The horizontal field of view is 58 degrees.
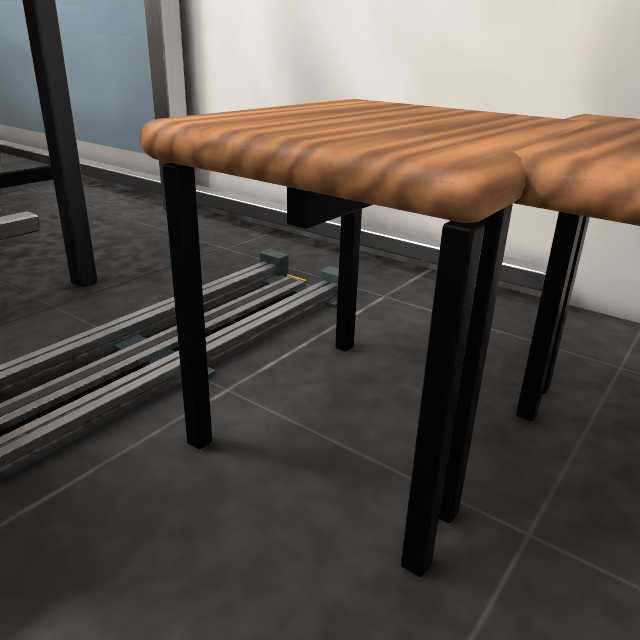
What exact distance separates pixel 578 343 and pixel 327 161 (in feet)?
2.961

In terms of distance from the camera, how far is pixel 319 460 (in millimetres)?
878

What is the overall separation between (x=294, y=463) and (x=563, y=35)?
1.063 metres

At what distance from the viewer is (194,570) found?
692mm

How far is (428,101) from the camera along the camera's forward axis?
1.468 metres

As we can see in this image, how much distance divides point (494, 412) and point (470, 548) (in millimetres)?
321

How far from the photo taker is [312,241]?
1.820m

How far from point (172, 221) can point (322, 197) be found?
8.19 inches

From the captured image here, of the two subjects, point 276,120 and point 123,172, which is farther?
point 123,172

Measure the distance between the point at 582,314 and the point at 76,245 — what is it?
122.0 cm

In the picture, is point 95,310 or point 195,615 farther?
point 95,310

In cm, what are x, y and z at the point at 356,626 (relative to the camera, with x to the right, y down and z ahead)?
(4.0, 33.4, 63.2)

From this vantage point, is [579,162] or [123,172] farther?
[123,172]

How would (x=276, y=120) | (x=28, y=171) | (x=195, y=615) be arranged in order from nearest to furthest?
(x=195, y=615) → (x=276, y=120) → (x=28, y=171)

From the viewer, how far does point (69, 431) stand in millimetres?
894

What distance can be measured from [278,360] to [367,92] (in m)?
0.834

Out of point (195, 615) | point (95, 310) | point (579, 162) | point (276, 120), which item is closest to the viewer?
point (579, 162)

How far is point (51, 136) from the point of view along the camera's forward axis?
1.287 meters

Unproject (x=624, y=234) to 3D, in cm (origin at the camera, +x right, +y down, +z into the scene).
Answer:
(68.3, -19.2, 130.1)

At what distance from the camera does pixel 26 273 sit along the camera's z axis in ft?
4.972

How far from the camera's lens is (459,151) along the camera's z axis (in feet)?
1.843

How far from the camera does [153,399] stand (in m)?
1.012

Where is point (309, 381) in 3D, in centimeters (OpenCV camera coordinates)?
(-2.0, 11.4, 107.9)
